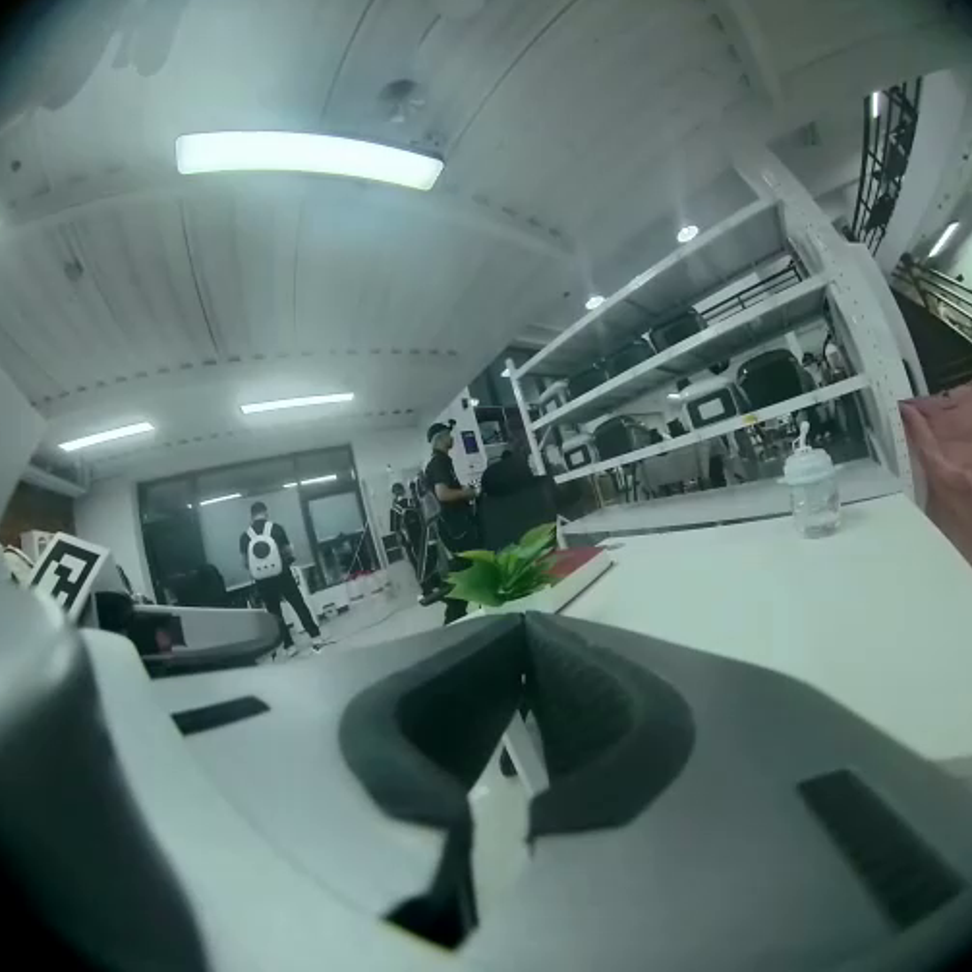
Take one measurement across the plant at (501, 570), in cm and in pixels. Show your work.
True span ≈ 6.9 cm
Opposite edges: (494, 551), (512, 600)
Apparent span = √((512 - 494)² + (600 - 551)²) = 52 px
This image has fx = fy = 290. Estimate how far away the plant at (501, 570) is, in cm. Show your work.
Depth = focal length × true span / apparent span = 290 × 6.9 / 52 = 38.5 cm
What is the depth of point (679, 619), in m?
0.347
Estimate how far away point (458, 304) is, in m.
2.551
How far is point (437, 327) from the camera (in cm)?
280.2
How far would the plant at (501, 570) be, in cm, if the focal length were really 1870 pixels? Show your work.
Depth = focal length × true span / apparent span = 1870 × 6.9 / 52 = 248.1 cm
